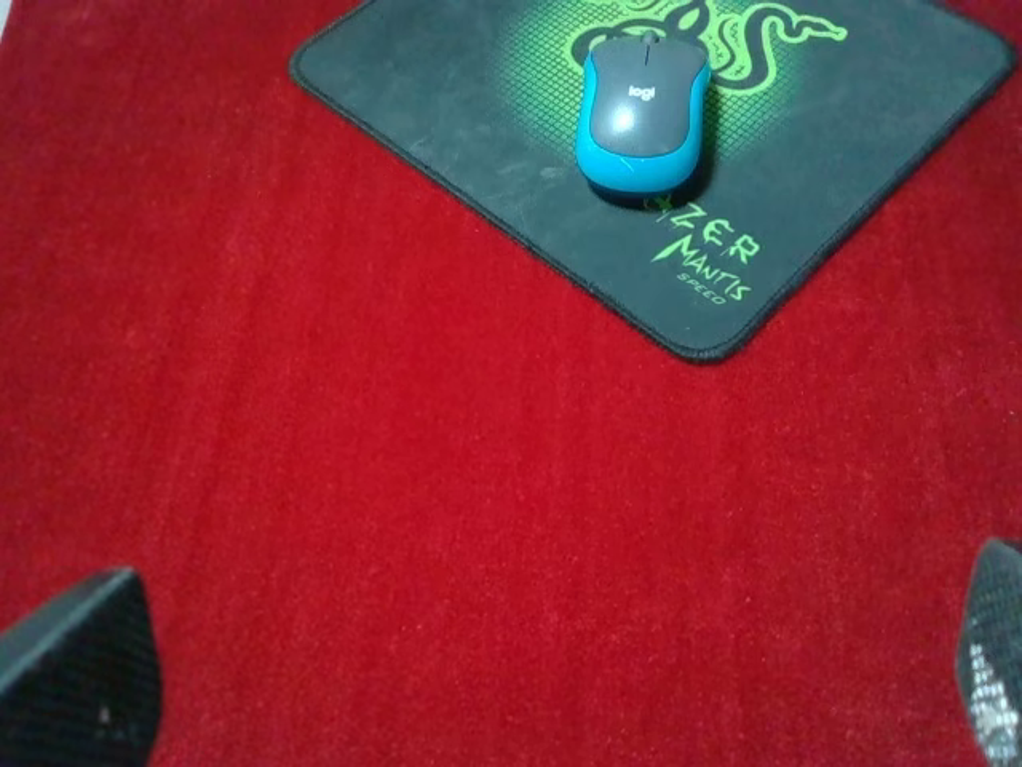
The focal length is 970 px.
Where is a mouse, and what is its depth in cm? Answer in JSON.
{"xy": [642, 112], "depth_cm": 41.7}
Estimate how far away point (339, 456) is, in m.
0.382
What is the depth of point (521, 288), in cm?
41.9
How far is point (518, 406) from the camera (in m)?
0.390
